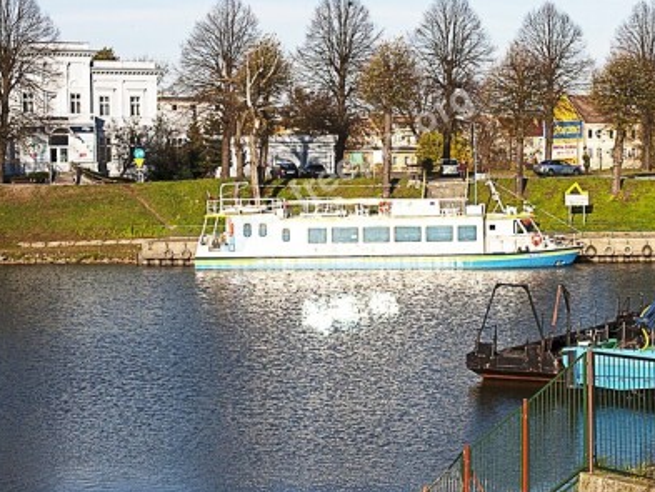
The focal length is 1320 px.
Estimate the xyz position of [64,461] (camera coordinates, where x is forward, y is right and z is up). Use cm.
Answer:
(2775, -538, -440)

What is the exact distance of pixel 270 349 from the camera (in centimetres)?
4269

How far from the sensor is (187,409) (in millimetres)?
33110

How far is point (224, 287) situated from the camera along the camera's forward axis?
6144 centimetres

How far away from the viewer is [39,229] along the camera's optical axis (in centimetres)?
7887

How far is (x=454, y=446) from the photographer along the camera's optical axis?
1094 inches

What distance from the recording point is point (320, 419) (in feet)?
102

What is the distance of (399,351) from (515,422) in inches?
782

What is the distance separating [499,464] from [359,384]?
15249 millimetres

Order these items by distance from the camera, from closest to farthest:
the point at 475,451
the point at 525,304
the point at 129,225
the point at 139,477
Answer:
1. the point at 475,451
2. the point at 139,477
3. the point at 525,304
4. the point at 129,225

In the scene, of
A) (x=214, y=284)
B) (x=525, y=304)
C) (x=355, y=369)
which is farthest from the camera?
(x=214, y=284)

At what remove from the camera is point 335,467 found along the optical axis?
26.2m

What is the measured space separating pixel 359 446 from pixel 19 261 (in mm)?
48911

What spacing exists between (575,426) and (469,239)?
1910 inches

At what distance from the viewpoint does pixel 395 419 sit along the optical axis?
30723 millimetres

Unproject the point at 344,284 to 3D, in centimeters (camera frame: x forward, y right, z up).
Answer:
(6188, 79, -179)

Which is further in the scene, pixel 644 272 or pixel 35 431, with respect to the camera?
pixel 644 272

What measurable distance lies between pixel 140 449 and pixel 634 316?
52.2 ft

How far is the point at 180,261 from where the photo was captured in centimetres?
7309

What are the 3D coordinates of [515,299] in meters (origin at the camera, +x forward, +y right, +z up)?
(54.93, 7.86, -2.24)

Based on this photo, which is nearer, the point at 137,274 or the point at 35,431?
the point at 35,431

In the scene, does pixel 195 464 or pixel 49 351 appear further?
pixel 49 351

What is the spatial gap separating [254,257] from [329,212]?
5841mm
